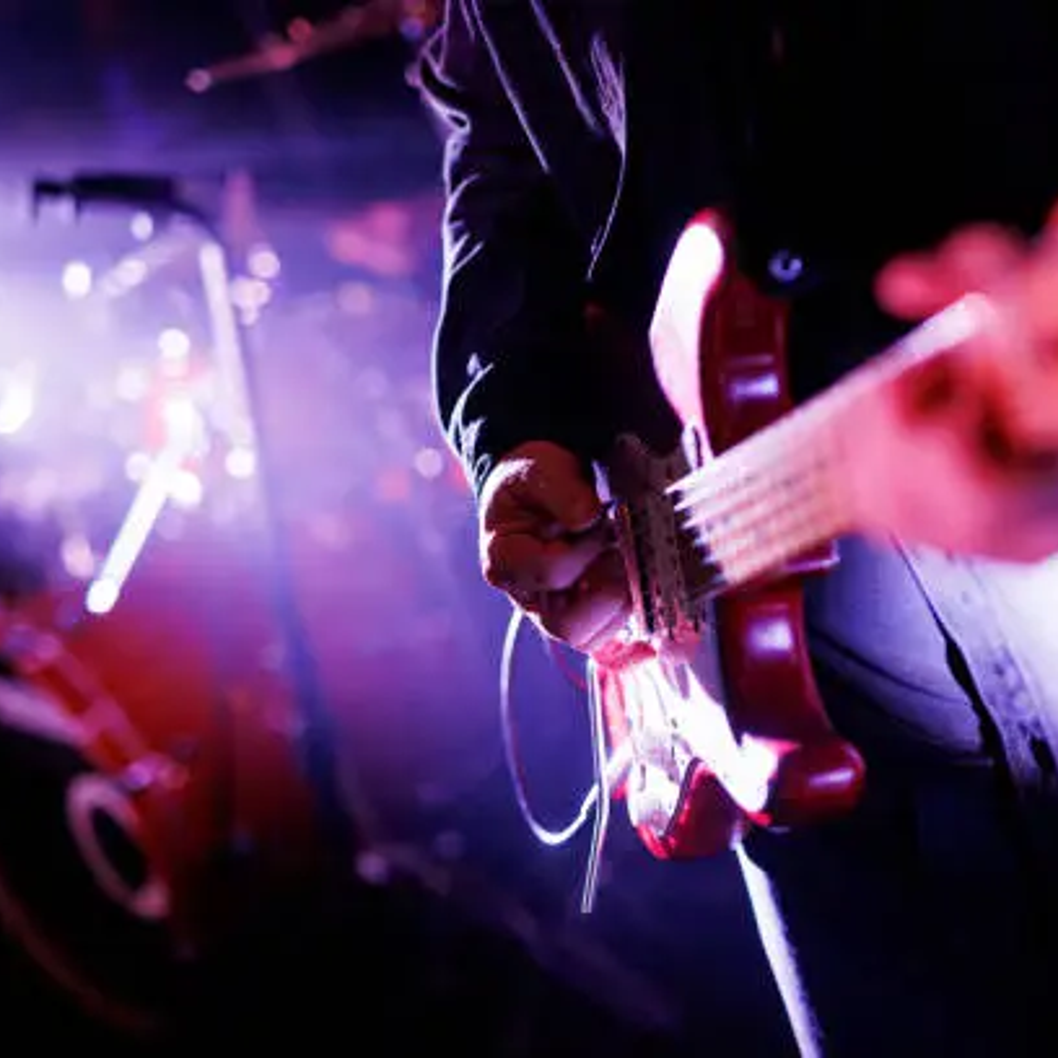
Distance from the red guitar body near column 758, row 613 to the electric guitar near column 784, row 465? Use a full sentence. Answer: The vector from the electric guitar near column 784, row 465 to the red guitar body near column 758, row 613 has a length of 11.7 centimeters.
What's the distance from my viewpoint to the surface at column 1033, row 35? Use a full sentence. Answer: The surface at column 1033, row 35 is at a depth of 78.2 centimeters.
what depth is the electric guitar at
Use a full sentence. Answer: In this image, the depth of the electric guitar is roughly 76.7 centimeters.
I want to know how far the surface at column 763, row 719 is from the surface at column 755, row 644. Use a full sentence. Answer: distance from the surface at column 763, row 719 to the surface at column 755, row 644 is roughly 4.1 centimeters
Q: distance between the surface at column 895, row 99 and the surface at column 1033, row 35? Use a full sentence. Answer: Measured in 3D, the distance from the surface at column 895, row 99 to the surface at column 1033, row 35 is 7.5 centimeters.
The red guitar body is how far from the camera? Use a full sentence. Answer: Looking through the camera, the red guitar body is about 85.5 centimeters away.
